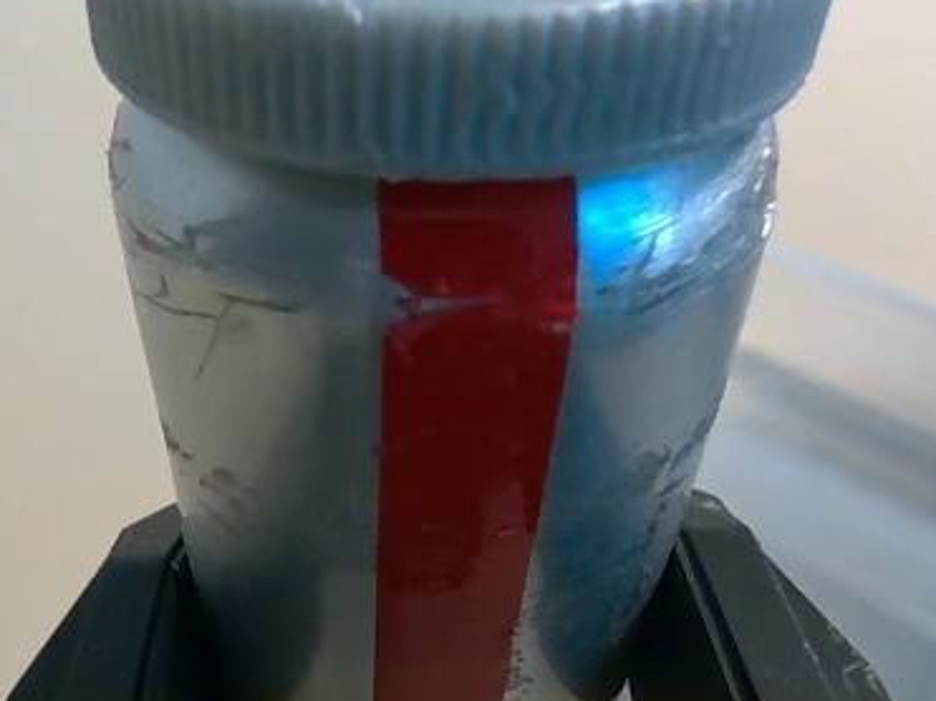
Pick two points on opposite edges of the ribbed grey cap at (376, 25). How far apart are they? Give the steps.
Physical size ≈ 4.5 cm
Opposite edges: (92, 25), (823, 25)
Size in pixels = 823 - 92 = 731 px
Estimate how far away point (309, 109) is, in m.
0.056
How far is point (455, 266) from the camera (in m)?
0.061
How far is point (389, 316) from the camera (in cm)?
6.3
